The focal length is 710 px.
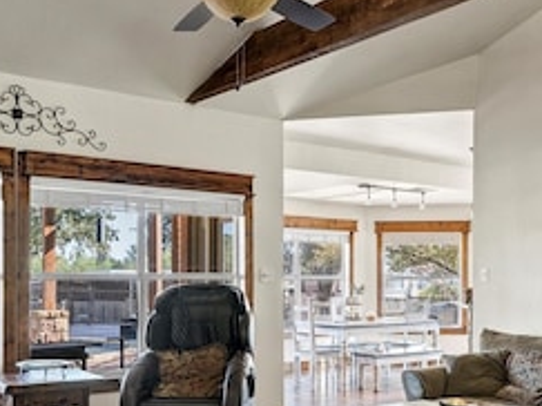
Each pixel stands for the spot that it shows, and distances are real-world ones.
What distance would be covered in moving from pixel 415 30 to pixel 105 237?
2.71 metres

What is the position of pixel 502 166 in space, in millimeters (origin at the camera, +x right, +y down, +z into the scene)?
(1926, -290, 5883)

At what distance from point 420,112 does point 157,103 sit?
2360mm

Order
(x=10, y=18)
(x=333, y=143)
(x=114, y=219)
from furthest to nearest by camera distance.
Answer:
(x=333, y=143) > (x=114, y=219) > (x=10, y=18)

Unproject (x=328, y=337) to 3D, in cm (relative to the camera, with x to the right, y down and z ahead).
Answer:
(81, 189, 968)

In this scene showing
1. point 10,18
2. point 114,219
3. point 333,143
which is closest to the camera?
point 10,18

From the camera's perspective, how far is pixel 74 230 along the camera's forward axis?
520cm

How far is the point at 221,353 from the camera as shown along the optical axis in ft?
14.7

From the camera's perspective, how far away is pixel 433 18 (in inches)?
200

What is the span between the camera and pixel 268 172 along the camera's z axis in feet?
20.3

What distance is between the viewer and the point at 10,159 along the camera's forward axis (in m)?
4.86

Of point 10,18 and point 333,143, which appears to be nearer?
point 10,18

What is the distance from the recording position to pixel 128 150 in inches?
212

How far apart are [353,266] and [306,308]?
1.16 meters

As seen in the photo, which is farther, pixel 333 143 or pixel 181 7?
pixel 333 143

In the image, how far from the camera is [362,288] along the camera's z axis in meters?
10.5

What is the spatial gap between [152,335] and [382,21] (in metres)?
2.40

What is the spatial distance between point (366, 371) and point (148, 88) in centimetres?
544

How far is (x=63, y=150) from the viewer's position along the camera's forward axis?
16.7ft

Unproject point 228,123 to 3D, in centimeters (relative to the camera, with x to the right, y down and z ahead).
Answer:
(-34, -63, 596)

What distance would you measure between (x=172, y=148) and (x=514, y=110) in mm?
2762

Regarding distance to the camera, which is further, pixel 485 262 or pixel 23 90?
pixel 485 262

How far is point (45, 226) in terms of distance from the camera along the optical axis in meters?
5.06
